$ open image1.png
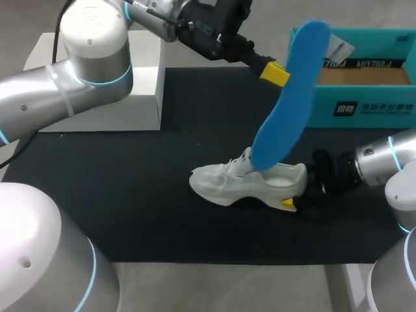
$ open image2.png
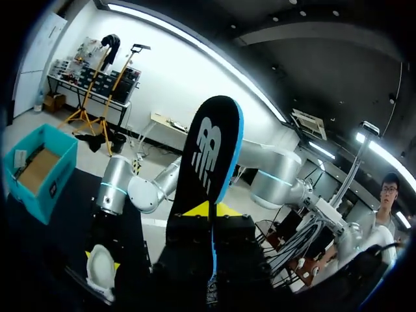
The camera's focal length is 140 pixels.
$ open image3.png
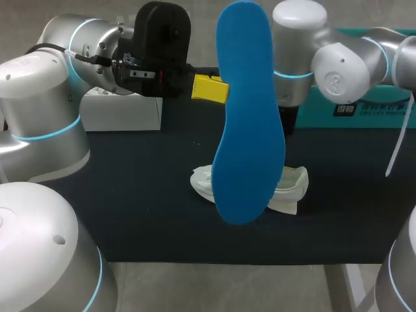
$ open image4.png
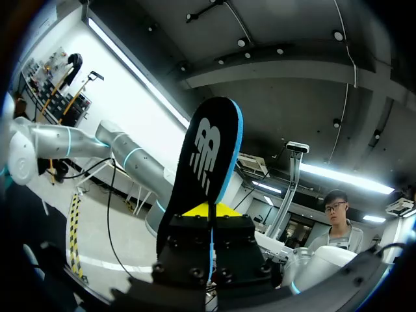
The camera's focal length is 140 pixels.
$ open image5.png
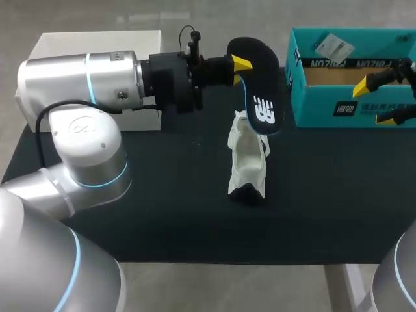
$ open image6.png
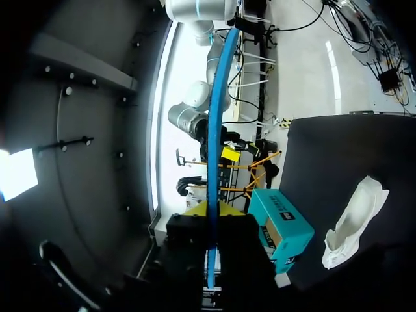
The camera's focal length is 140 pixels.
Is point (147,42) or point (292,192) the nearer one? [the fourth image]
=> point (292,192)
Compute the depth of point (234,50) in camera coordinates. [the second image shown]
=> ~2.39 meters
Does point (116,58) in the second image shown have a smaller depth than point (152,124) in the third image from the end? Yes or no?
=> yes
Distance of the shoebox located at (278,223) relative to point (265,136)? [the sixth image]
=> ~2.72 meters
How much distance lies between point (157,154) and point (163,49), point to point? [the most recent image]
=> ~2.62 meters
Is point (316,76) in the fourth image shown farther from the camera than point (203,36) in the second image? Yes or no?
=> no
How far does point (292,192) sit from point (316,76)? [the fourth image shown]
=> ~1.51 meters
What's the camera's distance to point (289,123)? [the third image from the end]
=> ~2.55 meters
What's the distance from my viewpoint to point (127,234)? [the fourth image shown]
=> ~1.65 meters
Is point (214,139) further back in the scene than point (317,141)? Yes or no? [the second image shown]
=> no
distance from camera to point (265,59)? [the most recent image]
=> ~2.29 meters
